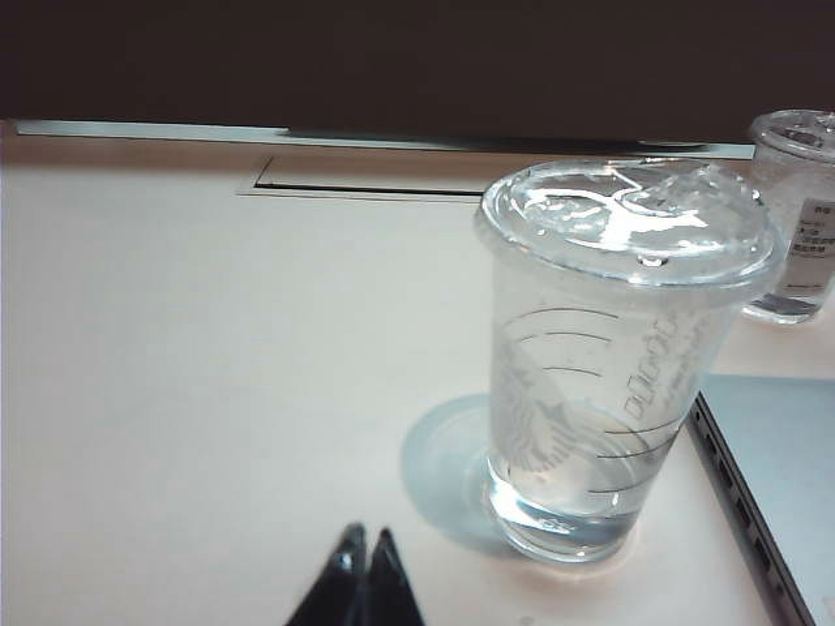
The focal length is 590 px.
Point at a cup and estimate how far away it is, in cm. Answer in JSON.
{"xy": [792, 168], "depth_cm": 36.8}
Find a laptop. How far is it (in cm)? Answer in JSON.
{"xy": [766, 429], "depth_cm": 29.7}
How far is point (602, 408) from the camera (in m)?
0.197
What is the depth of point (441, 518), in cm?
26.8
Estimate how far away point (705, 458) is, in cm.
30.4
